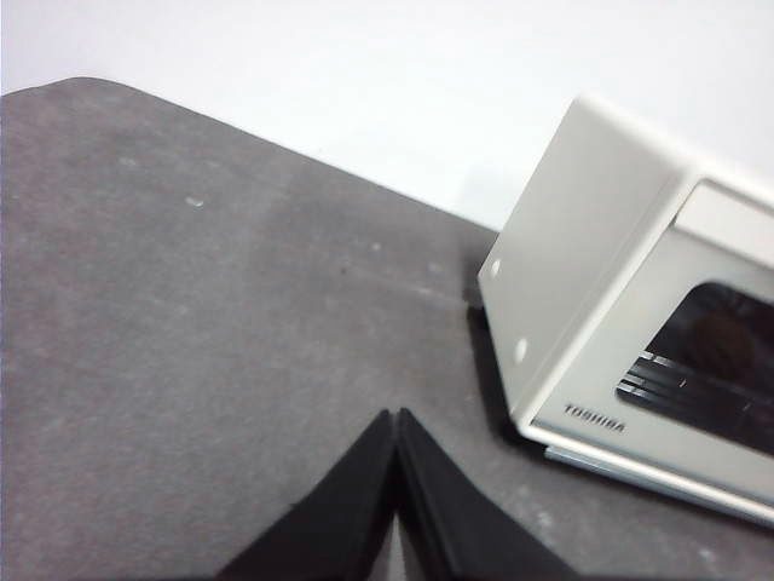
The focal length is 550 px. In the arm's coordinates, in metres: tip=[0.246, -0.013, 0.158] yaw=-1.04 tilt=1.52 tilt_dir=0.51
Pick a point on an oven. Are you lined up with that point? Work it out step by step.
Oven: at (629, 304)
Where the gripper would land if lowered straight down: below the picture
Gap right in the picture ≈ 0.134 m
Gap up in the picture ≈ 0.167 m
Picture right, in the arm's axes = (cos(yaw), sin(yaw)) = (cos(-1.04), sin(-1.04)) = (0.506, -0.862)
Picture up, in the arm's axes = (-sin(yaw), cos(yaw)) = (0.862, 0.506)
Move = gap right · picture right + gap up · picture up = 0.134 · (0.506, -0.862) + 0.167 · (0.862, 0.506) = (0.212, -0.031) m
Goal = tip + move = (0.246, -0.013) + (0.212, -0.031) = (0.458, -0.044) m
Distance to move = √(0.212² + (-0.031)²) = 0.214 m
Lined up (within 0.02 m)? 0.214 ≥ 0.02, so no
